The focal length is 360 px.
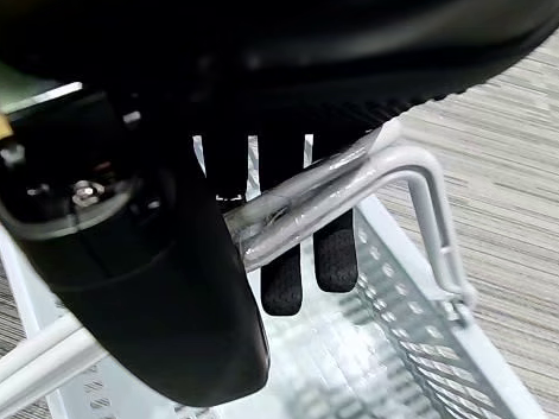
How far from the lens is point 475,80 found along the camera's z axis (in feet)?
0.22

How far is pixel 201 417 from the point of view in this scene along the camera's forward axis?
1.053 ft

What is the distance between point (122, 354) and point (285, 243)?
0.175 feet

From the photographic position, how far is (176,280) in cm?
6.6

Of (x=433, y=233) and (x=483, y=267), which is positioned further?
(x=483, y=267)

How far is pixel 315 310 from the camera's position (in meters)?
0.44

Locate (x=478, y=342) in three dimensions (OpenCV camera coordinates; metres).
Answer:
(0.107, 0.072, 0.196)

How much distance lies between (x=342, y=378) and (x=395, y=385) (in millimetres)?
62

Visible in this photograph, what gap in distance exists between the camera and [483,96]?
1192 mm

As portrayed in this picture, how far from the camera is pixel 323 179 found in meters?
0.10

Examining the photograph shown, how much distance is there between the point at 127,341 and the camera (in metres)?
0.07

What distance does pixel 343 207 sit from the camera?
0.356ft

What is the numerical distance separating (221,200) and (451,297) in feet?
0.46

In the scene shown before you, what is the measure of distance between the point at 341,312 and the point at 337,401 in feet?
0.35

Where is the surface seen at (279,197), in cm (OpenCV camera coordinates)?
(0.0, -0.3, 10.2)

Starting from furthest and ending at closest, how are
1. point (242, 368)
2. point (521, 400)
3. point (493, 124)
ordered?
1. point (493, 124)
2. point (521, 400)
3. point (242, 368)

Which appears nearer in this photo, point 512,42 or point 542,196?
point 512,42

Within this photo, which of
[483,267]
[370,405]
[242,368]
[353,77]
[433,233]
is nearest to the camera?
[353,77]

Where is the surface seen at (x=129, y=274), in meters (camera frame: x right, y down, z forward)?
(-0.026, 0.011, 0.061)

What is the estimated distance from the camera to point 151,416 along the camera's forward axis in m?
0.26

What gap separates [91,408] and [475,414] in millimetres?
246

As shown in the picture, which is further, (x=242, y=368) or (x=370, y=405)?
(x=370, y=405)

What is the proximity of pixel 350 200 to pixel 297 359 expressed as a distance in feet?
1.13
